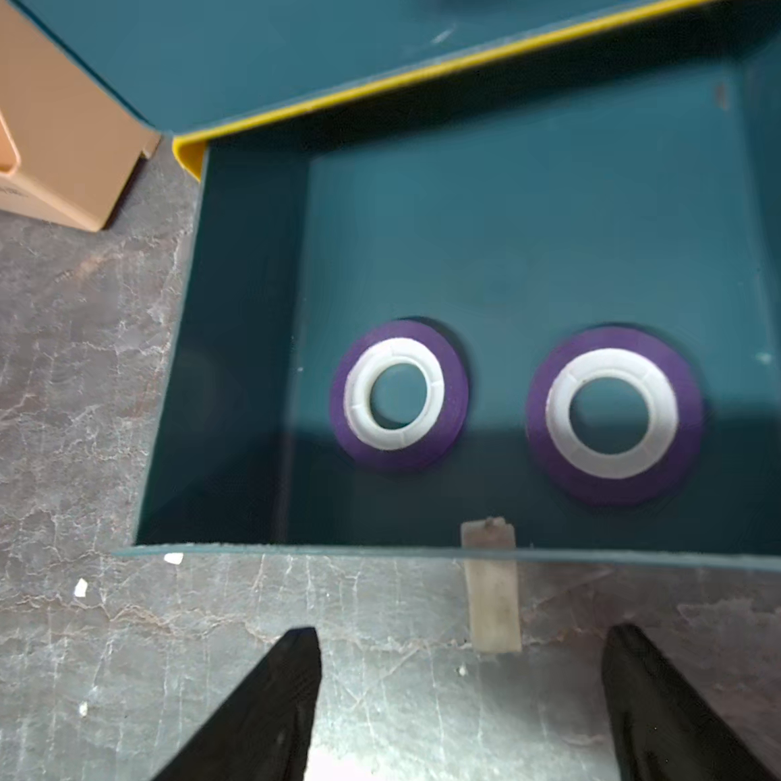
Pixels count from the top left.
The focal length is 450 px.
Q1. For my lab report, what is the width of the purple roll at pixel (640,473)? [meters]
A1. Best guess: 0.055 meters.

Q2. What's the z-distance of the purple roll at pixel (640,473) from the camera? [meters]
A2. It's 0.143 meters away.

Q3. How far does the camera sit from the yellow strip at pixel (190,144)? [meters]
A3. Approximately 0.142 meters.

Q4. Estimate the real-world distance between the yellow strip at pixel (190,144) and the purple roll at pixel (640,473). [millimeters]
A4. I get 171 millimeters.

